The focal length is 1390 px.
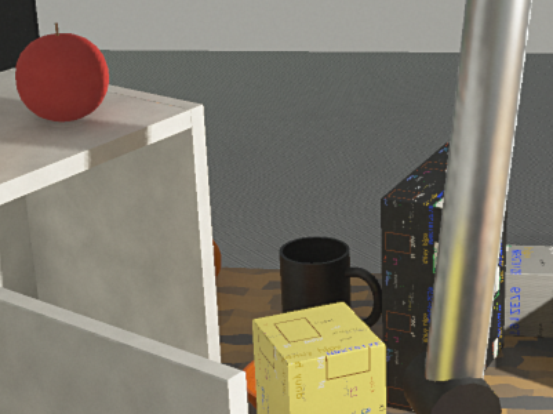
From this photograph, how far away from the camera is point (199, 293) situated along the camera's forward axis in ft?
4.012

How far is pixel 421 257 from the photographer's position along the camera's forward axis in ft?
3.778

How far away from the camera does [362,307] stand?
1413mm

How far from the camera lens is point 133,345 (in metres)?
0.761

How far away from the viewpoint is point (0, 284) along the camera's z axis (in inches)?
52.64

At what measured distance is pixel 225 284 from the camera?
1.478m
